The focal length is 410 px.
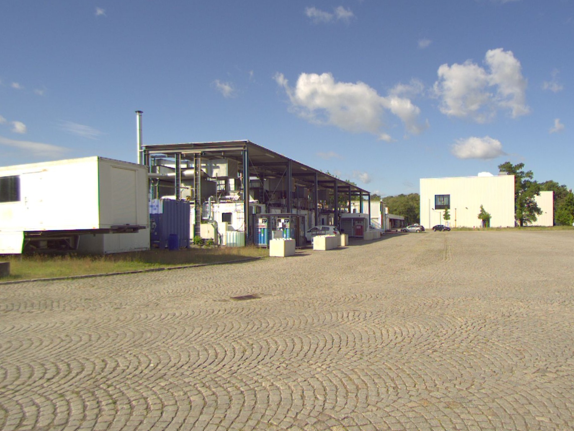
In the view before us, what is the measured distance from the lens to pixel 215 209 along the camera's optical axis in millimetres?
28851

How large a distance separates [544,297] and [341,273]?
596 centimetres

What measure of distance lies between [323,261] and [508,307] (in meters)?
9.59

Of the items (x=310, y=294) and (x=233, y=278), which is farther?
(x=233, y=278)

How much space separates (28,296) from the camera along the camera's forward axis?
943 centimetres

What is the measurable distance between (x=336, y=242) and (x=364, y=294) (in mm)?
22238

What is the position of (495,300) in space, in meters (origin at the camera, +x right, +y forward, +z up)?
(3.83, 7.39, -1.51)

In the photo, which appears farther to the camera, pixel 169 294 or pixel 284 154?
pixel 284 154

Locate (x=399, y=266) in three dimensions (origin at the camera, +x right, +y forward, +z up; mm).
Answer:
(3994, 14455, -1740)

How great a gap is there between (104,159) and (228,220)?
1373 cm

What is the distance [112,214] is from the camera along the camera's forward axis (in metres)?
15.4

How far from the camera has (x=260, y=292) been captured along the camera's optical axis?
9850mm

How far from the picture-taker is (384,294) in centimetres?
839

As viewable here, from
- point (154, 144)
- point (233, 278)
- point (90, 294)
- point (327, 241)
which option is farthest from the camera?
point (154, 144)

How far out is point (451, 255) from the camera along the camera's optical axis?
18.7 meters

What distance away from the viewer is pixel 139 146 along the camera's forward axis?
30349mm

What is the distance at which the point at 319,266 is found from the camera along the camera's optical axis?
14.6 meters

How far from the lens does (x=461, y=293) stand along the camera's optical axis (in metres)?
8.20

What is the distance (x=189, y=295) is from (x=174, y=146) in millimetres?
21708

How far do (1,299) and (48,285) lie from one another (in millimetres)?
1947

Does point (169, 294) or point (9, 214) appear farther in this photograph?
point (9, 214)

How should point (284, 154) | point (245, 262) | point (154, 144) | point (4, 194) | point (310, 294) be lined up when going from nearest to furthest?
point (310, 294) → point (245, 262) → point (4, 194) → point (154, 144) → point (284, 154)

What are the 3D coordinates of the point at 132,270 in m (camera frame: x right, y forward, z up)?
(-5.08, 13.82, -1.74)
